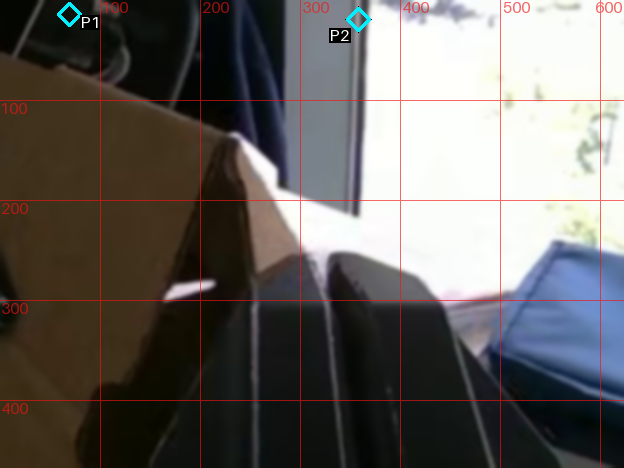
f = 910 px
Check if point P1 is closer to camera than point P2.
yes
